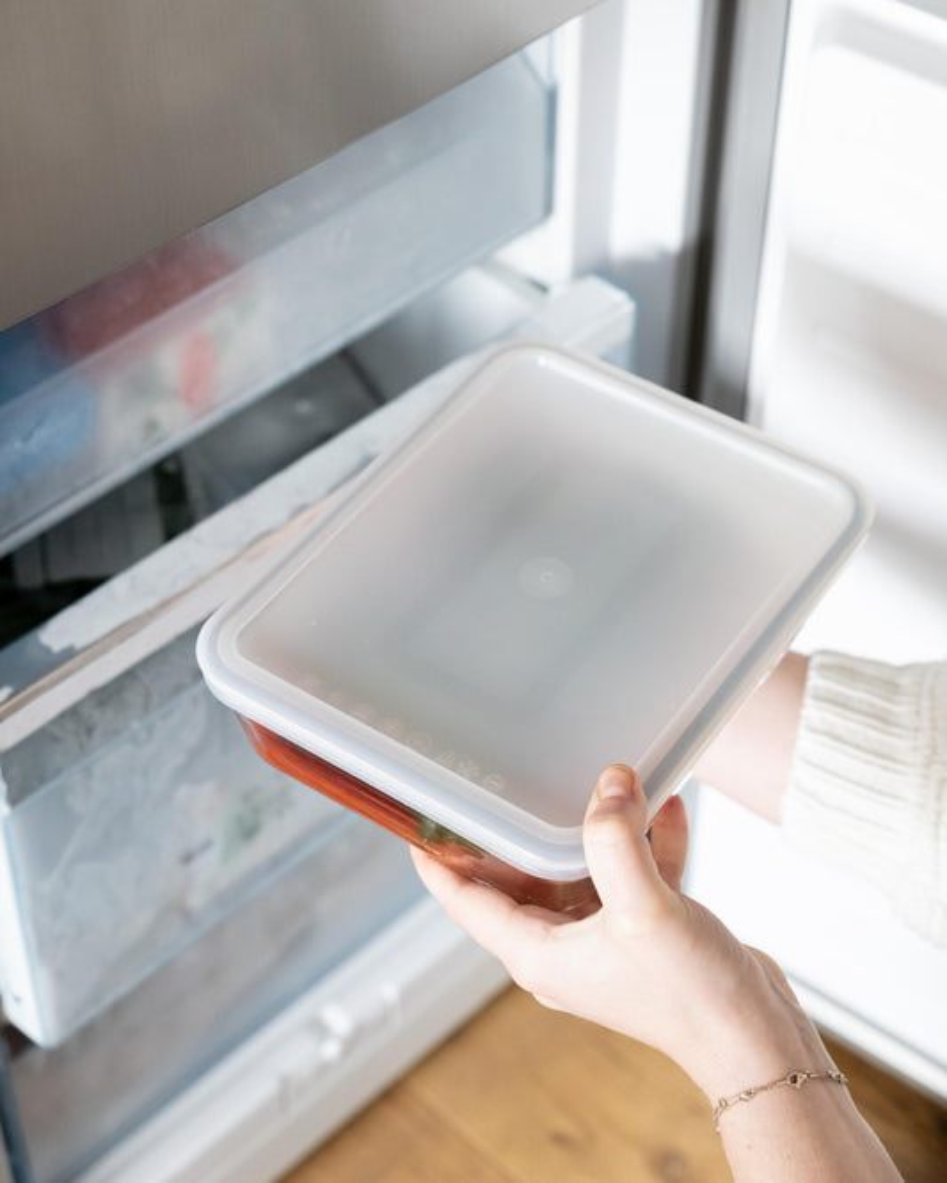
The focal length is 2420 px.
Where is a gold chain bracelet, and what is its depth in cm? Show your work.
Pixel: (775, 1084)
Endpoints: (715, 1107), (843, 1073)
Apparent size = √((843 - 715)² + (1107 - 1073)²) = 132 px
True size ≈ 5.3 cm
Depth = focal length · true size / apparent size = 2420 · 5.3 / 132 = 97.2 cm
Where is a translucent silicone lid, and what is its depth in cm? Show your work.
Pixel: (535, 599)
Endpoints: (253, 716), (839, 476)
Apparent size = √((839 - 253)² + (716 - 476)²) = 633 px
True size ≈ 25.2 cm
Depth = focal length · true size / apparent size = 2420 · 25.2 / 633 = 96.3 cm
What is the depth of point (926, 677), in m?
1.114
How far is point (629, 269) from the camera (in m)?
1.232
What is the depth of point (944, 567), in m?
1.179
